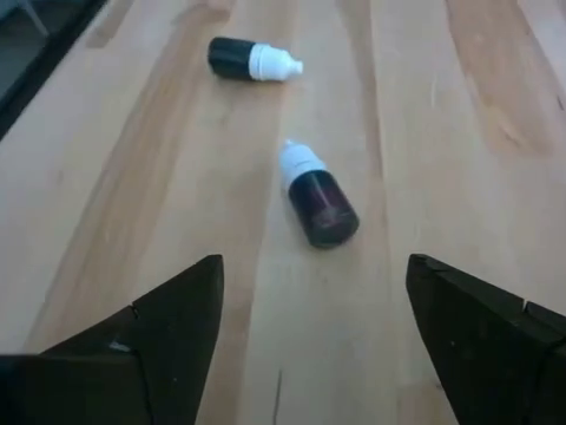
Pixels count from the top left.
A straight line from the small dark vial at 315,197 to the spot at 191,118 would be 4 inches long.
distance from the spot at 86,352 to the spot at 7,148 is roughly 7 inches
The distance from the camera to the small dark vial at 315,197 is 5 inches.
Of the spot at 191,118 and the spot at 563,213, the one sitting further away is the spot at 191,118.
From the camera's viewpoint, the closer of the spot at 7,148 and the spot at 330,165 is the spot at 330,165.
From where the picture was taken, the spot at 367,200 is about 6 inches away.
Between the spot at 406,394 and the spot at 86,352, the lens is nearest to the spot at 86,352.
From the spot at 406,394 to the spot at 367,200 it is 3 inches.
